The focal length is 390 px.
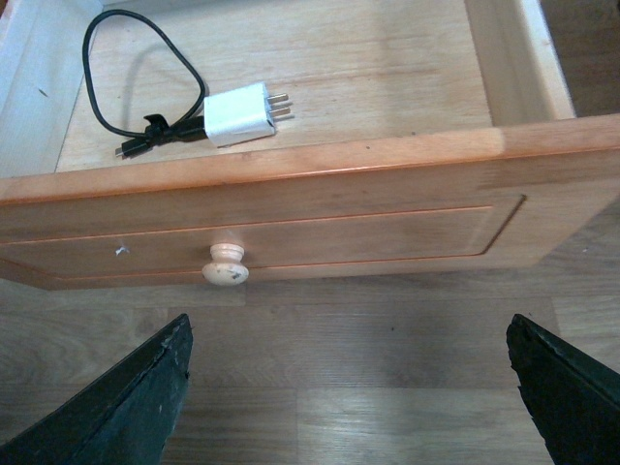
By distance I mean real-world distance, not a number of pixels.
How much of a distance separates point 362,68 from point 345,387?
1.228 feet

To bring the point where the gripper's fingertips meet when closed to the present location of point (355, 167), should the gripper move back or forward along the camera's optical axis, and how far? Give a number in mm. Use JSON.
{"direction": "forward", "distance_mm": 43}

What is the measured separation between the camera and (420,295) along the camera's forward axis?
511mm

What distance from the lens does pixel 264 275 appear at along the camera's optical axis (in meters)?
0.27

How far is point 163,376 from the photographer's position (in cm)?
8.2

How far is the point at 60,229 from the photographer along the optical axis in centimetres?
19.3

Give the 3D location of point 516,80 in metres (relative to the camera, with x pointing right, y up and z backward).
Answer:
(0.112, 0.085, -0.208)

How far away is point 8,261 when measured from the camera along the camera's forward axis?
0.24 meters

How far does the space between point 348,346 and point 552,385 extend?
1.431ft

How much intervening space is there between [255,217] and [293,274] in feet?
0.30

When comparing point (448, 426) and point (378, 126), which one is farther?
point (448, 426)

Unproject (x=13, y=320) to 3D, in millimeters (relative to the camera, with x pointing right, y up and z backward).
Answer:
(-478, -133, -613)

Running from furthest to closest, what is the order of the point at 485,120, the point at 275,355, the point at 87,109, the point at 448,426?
the point at 275,355
the point at 448,426
the point at 87,109
the point at 485,120

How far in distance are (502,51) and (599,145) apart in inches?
5.00

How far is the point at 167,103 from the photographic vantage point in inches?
12.45

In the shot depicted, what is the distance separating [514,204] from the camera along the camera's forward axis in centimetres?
16.9

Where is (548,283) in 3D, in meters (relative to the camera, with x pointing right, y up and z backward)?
(0.305, -0.059, -0.491)

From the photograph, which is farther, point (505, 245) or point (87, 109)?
point (87, 109)

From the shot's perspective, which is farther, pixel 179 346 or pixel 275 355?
pixel 275 355

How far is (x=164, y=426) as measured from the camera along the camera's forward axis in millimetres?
84

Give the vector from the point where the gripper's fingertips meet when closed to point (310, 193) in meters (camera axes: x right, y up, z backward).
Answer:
(-0.008, 0.041, -0.059)

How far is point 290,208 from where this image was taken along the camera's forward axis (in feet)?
0.56

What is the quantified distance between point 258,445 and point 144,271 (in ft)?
1.09

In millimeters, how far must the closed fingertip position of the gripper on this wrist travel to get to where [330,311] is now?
433

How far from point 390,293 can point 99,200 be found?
16.40 inches

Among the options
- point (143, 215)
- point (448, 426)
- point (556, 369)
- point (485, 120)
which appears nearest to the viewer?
point (556, 369)

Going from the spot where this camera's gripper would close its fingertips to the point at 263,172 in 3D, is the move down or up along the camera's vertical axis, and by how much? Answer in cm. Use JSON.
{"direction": "up", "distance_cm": 4.7}
